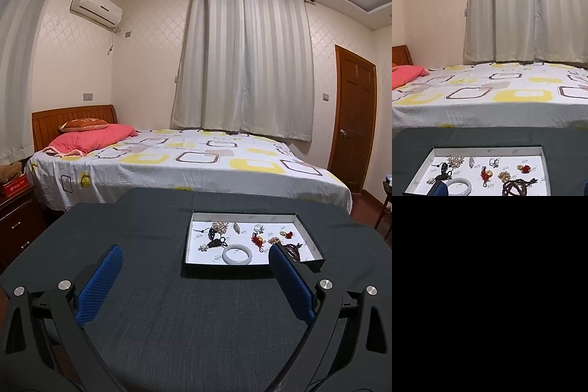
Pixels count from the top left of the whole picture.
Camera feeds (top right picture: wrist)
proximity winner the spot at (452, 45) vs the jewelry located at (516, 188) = jewelry located at (516, 188)
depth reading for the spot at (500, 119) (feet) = 2.6
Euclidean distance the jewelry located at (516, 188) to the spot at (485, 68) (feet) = 5.4
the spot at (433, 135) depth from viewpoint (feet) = 2.5
